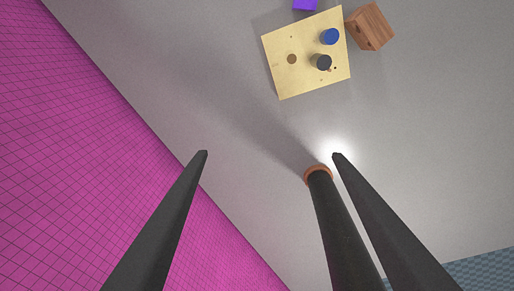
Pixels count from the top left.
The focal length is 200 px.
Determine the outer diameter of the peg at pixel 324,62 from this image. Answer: Roughly 31 millimetres.
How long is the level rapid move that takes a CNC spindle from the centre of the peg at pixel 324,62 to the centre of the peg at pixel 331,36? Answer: Roughly 49 millimetres.
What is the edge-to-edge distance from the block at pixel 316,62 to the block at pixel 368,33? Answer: Roughly 6 millimetres.
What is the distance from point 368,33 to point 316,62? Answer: Roughly 114 millimetres.
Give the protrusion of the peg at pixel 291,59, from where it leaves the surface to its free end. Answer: Roughly 8 millimetres.
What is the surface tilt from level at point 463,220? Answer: Roughly 0 degrees.
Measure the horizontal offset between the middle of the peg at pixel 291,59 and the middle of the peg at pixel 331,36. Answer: Roughly 85 millimetres.
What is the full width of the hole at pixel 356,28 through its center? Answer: Roughly 25 millimetres.
